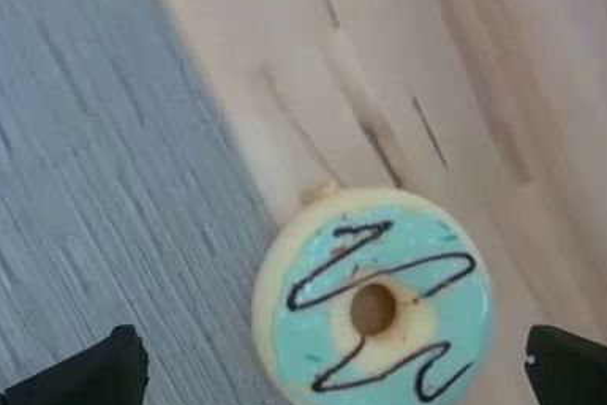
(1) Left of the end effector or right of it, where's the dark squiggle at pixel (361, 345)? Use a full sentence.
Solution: To reach the dark squiggle at pixel (361, 345), the hand has to go right.
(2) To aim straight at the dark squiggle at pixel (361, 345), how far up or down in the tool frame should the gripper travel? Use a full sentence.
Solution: To bring the jaws onto the dark squiggle at pixel (361, 345) vertically in the wrist view, the gripper should travel 3.0 cm down.
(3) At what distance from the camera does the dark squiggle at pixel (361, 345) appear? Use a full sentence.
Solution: Judging by eye, the dark squiggle at pixel (361, 345) is 16.7 cm from the camera.
